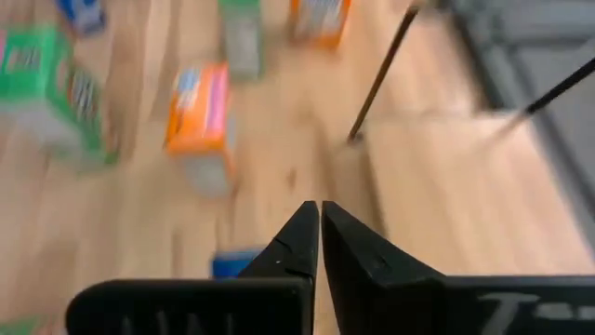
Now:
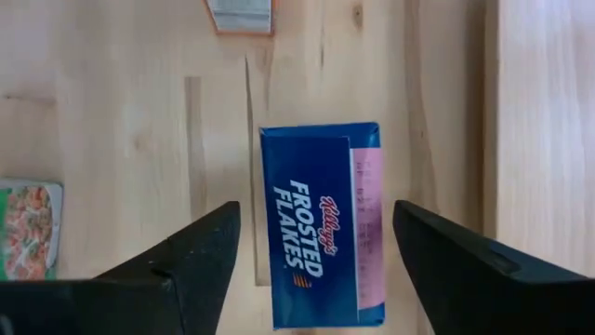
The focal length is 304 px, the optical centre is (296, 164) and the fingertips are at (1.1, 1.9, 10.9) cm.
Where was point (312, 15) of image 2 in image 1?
[261, 184]
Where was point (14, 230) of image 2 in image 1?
out of view
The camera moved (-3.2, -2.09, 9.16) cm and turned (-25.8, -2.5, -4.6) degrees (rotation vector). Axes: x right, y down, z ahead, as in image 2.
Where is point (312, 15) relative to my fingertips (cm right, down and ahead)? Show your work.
In image 1: (261, 184)
Lens distortion: small
Without the rotation = (261, 184) rotated by (25.8, 2.5, 4.6) degrees = (277, 39)
Disparity in x = 277 - 312 = -35 px
Pixels from centre = 277 - 296 = -19 px
Depth = (focal length * move right - pixels from centre * move ahead) / disparity = (304 * (-3.2) - (-19) * 9.16) / (-35) = (-972.8 - (-174.04)) / (-35) = -798.76 / (-35) = 22.8 cm
Right of the camera = (x - centre x) * depth / focal length = (312 - 296) * 22.8 / 304 = 1.2 cm
Down from the camera = (y - centre y) * depth / focal length = (15 - 164) * 22.8 / 304 = -11.2 cm
Offset = (right, down, depth) - fingertips = (1.2, -11.2, 22.8) - (1.1, 1.9, 10.9) = (0.1, -13.1, 11.9) cm
If I closed now, would that point be between the fingertips? no
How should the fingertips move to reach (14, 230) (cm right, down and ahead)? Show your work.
In image 1: out of view, so can't triangulate
Estimated depth: about 17.2 cm
Right of the camera: about -16.2 cm
Down from the camera: about 3.8 cm
Offset = (right, down, depth) - fingertips = (-16.2, 3.8, 17.2) - (1.1, 1.9, 10.9) = (-17.3, 1.9, 6.3) cm
If I closed now, would that point be between the fingertips? no
